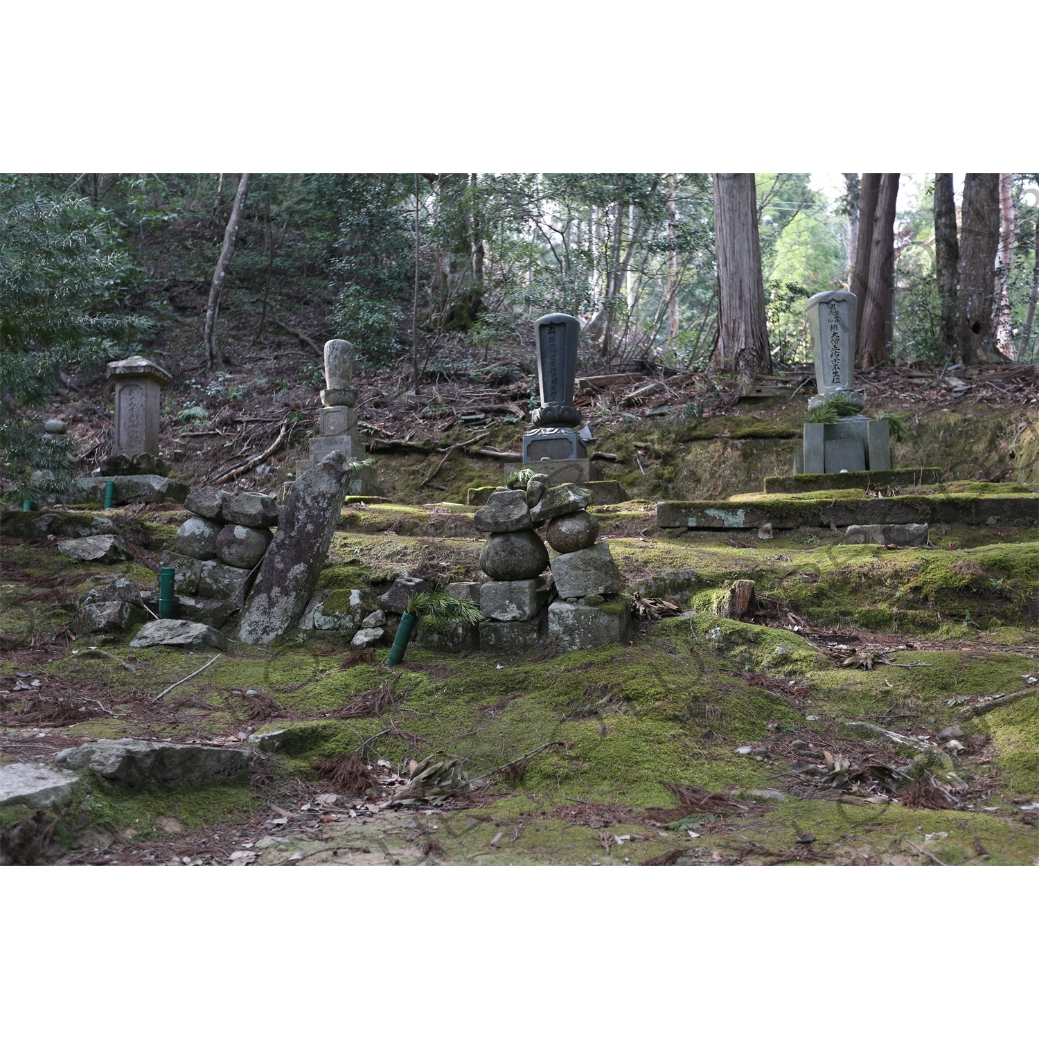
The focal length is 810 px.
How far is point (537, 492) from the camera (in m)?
4.719
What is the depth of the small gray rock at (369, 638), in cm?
490.2
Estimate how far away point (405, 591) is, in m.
4.922
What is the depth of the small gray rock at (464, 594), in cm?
492.6
